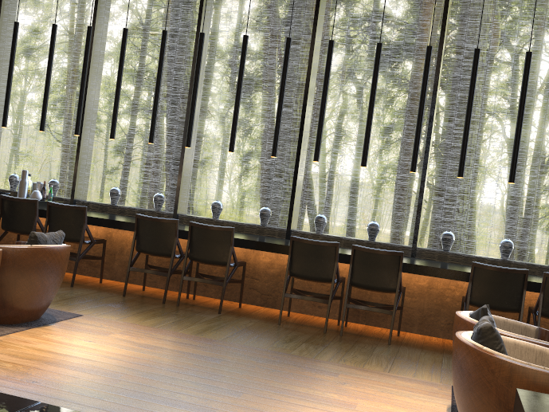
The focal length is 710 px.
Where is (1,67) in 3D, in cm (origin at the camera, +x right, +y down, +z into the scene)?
(-387, -197, 984)

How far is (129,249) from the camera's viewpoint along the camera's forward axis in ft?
25.6

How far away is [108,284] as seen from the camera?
750 cm

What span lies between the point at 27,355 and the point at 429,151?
5364 mm

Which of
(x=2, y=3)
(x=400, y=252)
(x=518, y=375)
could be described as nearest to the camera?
(x=518, y=375)

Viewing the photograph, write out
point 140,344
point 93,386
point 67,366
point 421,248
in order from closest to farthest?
point 93,386 → point 67,366 → point 140,344 → point 421,248

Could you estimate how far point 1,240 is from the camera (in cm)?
821

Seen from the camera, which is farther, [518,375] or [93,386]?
[93,386]

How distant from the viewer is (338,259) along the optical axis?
648 cm

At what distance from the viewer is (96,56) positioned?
30.9 feet

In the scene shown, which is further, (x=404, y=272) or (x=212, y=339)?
(x=404, y=272)

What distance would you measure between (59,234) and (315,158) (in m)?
3.00

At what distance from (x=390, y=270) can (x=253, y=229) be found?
9.03ft

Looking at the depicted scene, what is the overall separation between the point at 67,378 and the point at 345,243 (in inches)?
198

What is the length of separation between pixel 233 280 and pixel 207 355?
212 centimetres

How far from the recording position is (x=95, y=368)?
4177 millimetres

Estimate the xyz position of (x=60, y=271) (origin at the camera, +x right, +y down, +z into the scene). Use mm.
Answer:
(-1583, 483, 5138)

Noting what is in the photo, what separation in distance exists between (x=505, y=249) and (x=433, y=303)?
5.17 feet

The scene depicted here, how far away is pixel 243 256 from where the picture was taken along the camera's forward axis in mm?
7474

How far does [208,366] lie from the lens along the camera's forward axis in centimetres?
461

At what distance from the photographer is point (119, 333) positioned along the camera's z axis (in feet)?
17.1

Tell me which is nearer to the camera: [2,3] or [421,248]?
[421,248]

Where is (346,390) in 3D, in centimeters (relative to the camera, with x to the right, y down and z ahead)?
(45, 117, 448)
